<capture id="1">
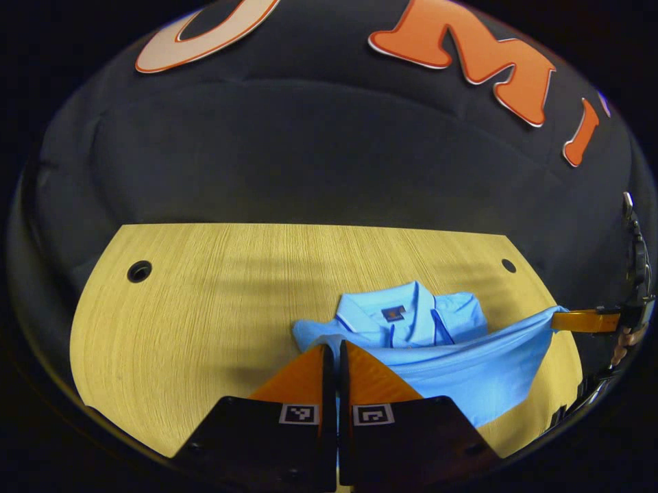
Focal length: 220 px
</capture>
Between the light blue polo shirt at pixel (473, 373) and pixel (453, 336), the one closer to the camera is the light blue polo shirt at pixel (473, 373).
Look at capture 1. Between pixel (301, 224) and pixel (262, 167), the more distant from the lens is pixel (301, 224).
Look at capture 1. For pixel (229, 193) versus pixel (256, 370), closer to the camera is pixel (256, 370).
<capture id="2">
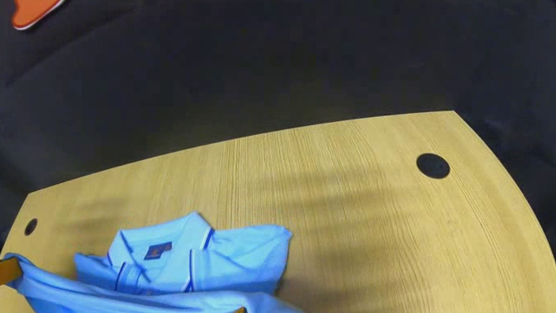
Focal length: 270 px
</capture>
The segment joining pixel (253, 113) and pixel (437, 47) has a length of 0.318 m.
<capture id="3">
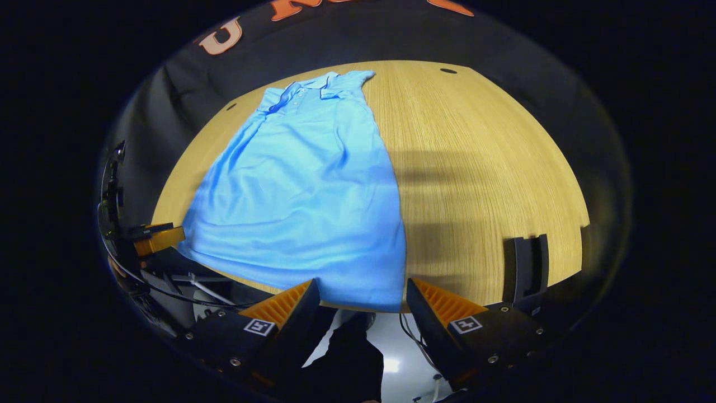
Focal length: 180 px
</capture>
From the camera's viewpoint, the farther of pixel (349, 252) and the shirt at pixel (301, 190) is the shirt at pixel (301, 190).
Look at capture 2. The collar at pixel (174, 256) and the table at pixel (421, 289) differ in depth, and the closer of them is the table.
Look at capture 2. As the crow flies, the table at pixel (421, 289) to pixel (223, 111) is 0.379 m.
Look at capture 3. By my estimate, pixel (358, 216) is 0.171 m from the camera.
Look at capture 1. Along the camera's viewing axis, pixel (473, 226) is 0.494 m out.
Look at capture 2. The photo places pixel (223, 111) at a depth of 0.396 m.
